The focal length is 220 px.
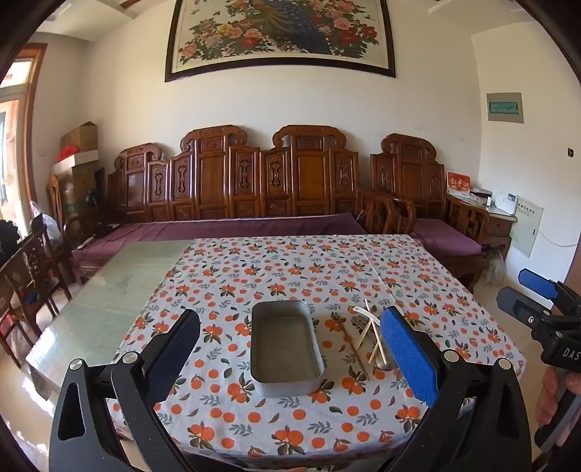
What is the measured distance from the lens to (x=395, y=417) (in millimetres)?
264

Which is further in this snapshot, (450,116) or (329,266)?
(450,116)

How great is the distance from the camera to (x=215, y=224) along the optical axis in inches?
55.61

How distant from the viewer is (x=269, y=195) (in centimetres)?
152.6

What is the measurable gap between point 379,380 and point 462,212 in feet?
5.08

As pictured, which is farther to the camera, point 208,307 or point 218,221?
point 218,221

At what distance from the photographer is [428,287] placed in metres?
0.59

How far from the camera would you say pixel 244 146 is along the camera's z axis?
1445 mm

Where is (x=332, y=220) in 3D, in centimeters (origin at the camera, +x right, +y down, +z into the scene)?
(27.1, -17.2, 142.7)

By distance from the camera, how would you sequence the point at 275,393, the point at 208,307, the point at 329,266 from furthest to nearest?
the point at 329,266, the point at 208,307, the point at 275,393

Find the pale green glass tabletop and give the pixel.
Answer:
[109,291]

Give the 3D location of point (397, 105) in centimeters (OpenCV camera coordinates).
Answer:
(84.3, -111.0, 134.5)

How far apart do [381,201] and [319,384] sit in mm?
985

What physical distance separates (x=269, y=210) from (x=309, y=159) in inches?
17.89

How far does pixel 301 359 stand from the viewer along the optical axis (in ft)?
1.32

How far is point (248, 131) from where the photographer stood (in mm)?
1446

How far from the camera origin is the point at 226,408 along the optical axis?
295mm

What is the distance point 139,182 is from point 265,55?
1.40 m
